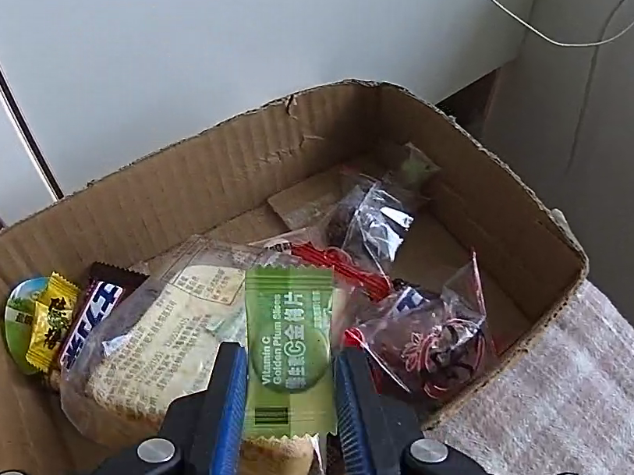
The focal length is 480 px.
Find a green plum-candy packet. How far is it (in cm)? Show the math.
Pixel: (288, 299)
Endpoints: (289, 267), (289, 436)
Size in the image = 436 - 267 = 169 px
Actual size ≈ 4.5 cm
Depth = focal length × actual size / size in the image = 480 × 4.5 / 169 = 12.8 cm
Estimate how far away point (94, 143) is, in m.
0.283
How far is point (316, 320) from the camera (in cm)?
12.7
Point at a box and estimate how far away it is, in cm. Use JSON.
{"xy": [224, 182], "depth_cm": 26.2}
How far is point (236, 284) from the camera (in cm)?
19.3
